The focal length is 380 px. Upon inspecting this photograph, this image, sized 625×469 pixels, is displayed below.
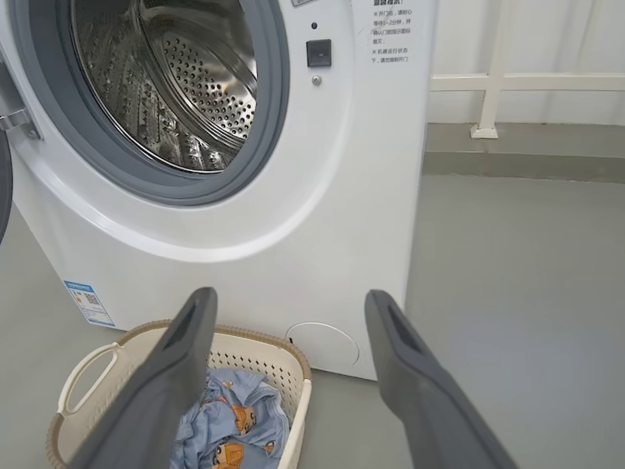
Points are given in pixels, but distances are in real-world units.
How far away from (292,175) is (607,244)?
737 mm

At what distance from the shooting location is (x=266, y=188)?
1.376 ft

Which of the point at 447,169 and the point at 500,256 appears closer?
the point at 500,256

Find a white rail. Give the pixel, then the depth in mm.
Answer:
(554, 83), 998 mm

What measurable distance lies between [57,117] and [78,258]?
0.234 metres

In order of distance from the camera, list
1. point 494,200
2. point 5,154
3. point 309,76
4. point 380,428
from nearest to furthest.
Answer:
point 309,76, point 5,154, point 380,428, point 494,200

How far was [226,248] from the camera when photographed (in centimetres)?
48.2

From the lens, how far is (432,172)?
1.080 m

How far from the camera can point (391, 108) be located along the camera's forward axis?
323mm

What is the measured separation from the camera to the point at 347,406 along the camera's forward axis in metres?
0.536

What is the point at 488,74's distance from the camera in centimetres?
101.0

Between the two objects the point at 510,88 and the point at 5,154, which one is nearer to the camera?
the point at 5,154

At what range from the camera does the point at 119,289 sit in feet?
1.900

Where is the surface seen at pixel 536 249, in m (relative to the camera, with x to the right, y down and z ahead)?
(0.451, 0.031, 0.802)

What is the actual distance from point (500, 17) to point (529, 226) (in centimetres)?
50.5

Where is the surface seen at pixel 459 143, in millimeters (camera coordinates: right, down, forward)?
(399, -248, 1074)

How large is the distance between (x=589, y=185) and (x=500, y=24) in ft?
1.493

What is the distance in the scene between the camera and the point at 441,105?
1.135m
